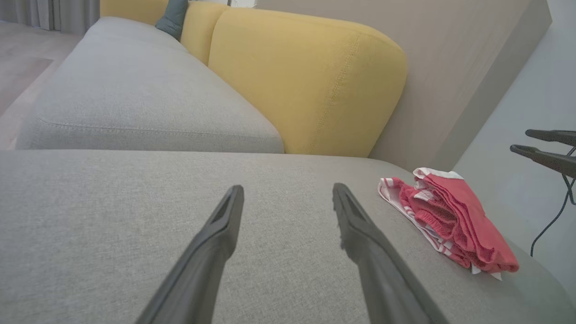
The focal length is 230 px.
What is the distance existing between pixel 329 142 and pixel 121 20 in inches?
87.72

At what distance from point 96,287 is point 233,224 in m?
0.134

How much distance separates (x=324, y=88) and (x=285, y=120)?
170mm

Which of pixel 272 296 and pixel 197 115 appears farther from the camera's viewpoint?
pixel 197 115

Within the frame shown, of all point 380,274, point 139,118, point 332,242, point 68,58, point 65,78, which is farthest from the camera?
point 68,58

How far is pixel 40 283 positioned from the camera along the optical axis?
130 mm

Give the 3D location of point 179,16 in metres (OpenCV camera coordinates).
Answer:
(-0.905, -1.217, 1.891)

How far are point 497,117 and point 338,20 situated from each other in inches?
24.45

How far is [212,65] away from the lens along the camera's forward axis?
52.21 inches

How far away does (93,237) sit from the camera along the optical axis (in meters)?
0.169

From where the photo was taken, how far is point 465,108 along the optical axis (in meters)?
0.621

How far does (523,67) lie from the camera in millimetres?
684

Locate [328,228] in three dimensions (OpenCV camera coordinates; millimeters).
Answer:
(47, 79, 265)

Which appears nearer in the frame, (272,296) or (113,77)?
(272,296)

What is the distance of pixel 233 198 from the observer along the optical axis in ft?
0.300

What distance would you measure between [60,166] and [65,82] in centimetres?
38.4

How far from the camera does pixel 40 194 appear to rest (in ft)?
0.623

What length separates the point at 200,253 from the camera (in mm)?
68

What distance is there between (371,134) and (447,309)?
0.589 meters

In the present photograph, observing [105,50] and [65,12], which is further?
[65,12]

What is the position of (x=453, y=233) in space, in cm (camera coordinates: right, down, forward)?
(21.5, 9.3, 28.6)

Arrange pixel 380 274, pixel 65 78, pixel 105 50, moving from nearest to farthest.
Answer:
1. pixel 380 274
2. pixel 65 78
3. pixel 105 50

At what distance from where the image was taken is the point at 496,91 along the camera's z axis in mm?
672
